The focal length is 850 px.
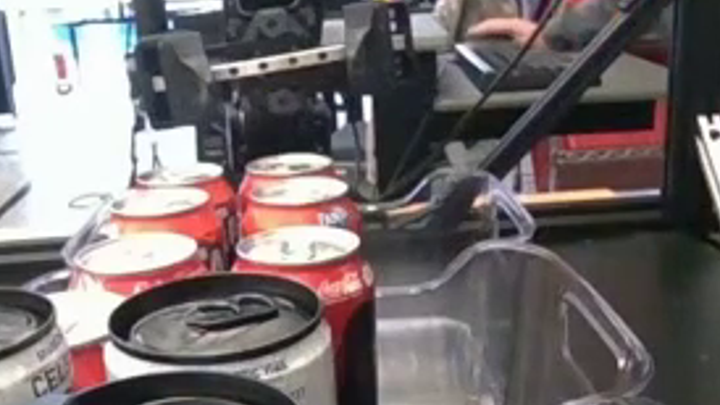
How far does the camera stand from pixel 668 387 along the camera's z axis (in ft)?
1.60

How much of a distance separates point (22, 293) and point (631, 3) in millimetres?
664

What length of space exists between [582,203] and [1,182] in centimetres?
423.2

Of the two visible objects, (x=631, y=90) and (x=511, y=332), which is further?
(x=631, y=90)

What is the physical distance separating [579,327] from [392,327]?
0.12 meters

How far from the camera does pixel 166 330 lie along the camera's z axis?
0.20 metres

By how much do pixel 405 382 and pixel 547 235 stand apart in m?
0.36

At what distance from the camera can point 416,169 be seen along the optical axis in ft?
4.25

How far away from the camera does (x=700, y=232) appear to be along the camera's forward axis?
78.7cm

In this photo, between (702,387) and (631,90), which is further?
(631,90)

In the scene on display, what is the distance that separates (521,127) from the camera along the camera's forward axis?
78.5 cm

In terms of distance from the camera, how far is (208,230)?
0.42 meters

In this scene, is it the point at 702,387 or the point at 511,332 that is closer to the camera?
the point at 511,332

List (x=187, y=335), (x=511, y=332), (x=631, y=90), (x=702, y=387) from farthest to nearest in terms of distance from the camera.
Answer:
1. (x=631, y=90)
2. (x=702, y=387)
3. (x=511, y=332)
4. (x=187, y=335)

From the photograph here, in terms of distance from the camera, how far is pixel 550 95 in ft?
2.57

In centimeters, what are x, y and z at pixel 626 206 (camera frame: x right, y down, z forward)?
(24.8, 0.6, 82.7)

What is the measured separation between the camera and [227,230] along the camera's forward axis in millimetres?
447

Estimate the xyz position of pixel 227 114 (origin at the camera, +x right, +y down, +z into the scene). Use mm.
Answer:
(-87, -56, 555)

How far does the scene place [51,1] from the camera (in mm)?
4917

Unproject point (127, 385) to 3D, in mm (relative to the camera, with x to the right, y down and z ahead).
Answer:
(-48, 38, 171)

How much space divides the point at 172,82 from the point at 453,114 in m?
0.76

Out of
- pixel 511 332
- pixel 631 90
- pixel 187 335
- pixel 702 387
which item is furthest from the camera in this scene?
pixel 631 90

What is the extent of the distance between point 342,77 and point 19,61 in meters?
4.90
